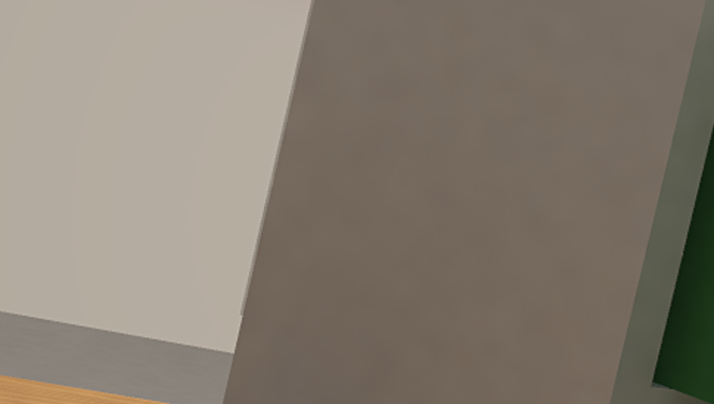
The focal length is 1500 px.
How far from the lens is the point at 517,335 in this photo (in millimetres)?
387

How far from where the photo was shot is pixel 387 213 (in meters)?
0.44

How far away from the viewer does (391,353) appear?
42.9 centimetres

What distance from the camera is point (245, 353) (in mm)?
493

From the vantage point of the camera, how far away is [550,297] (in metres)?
0.38

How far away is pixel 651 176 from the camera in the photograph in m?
0.36

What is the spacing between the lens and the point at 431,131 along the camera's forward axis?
0.43m

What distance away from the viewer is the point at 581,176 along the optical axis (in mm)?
377

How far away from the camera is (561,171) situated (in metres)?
0.38
